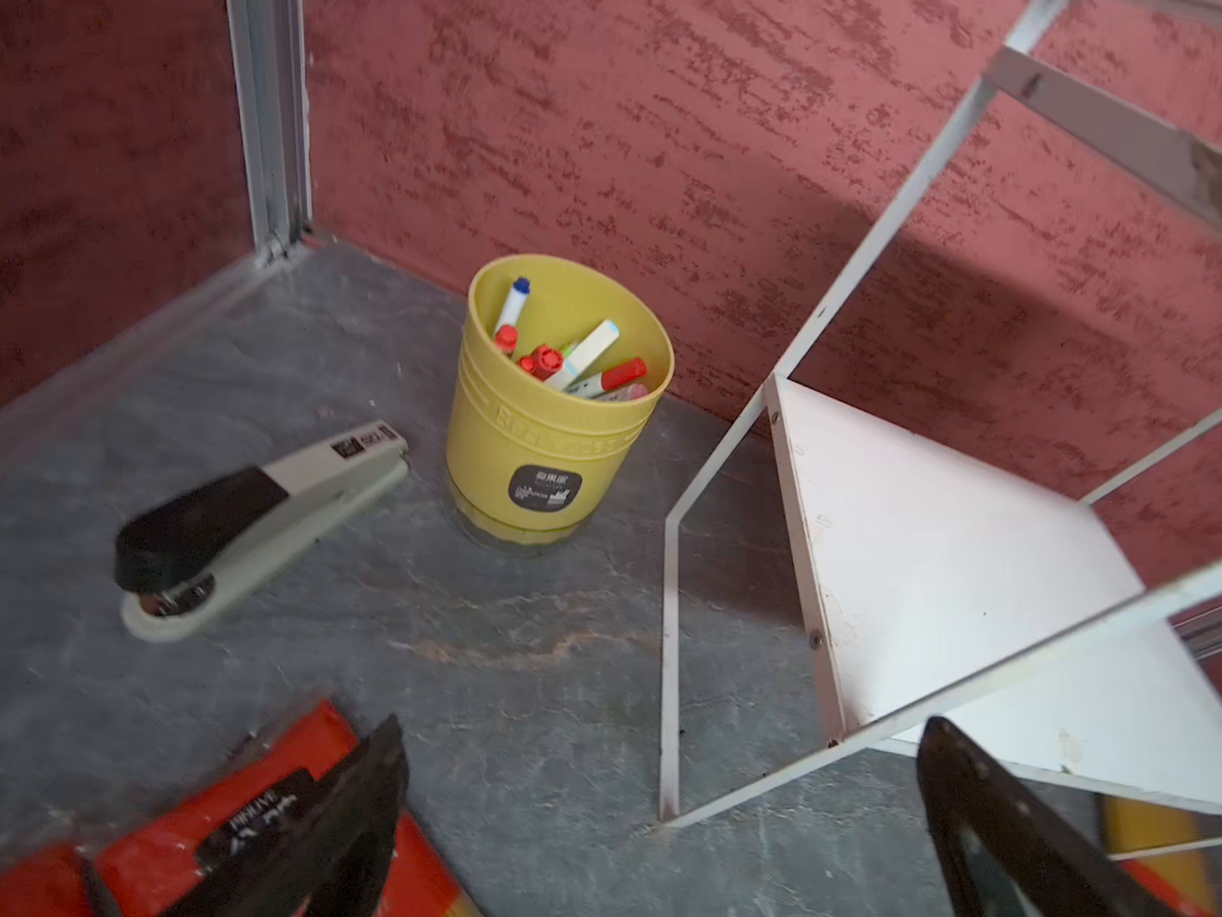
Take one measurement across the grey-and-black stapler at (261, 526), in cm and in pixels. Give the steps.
True size ≈ 6.0 cm
Edges: (227, 474), (286, 565)
Size in pixels = √((286 - 227)² + (565 - 474)²) = 108 px
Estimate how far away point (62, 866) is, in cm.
18.8
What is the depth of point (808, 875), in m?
0.310
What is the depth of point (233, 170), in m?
0.422
